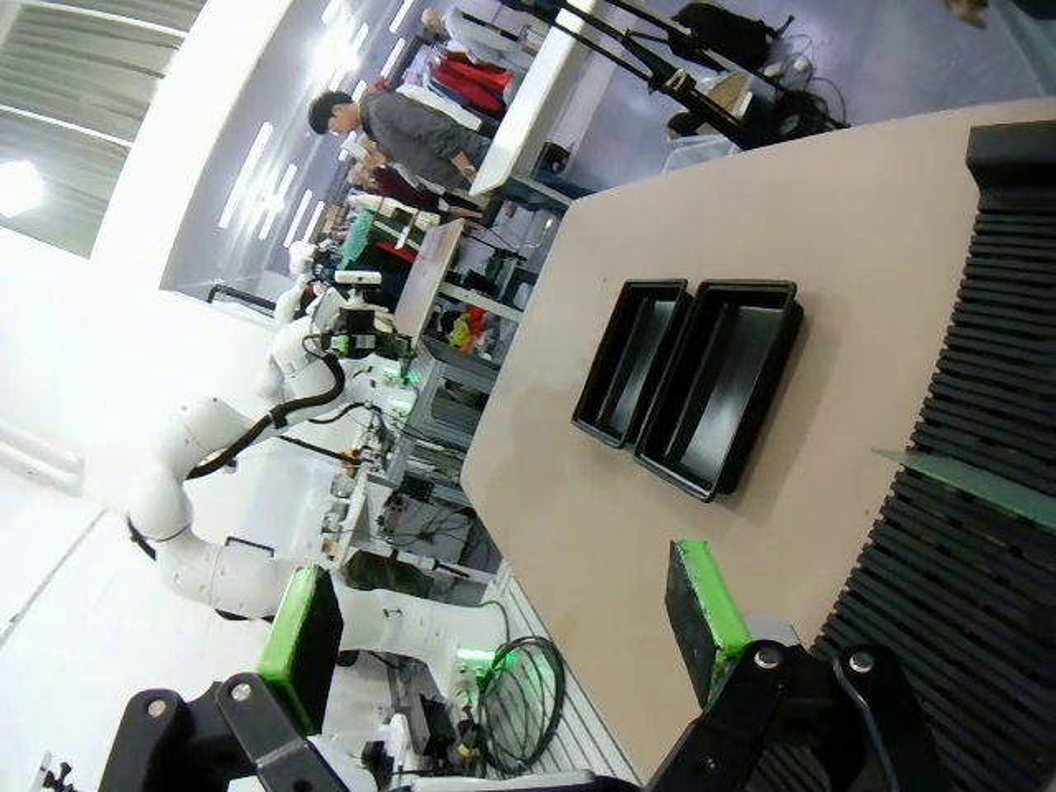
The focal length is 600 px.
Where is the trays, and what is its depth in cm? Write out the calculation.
Pixel: (720, 388)
Edges: (681, 485), (757, 281)
Size in the image = √((757 − 681)² + (485 − 281)²) = 218 px
True size ≈ 19.0 cm
Distance from the camera = focal length × true size / size in the image = 600 × 19.0 / 218 = 52.3 cm
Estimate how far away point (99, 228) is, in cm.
339.5
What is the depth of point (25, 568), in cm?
267.0
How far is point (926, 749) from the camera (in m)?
0.070
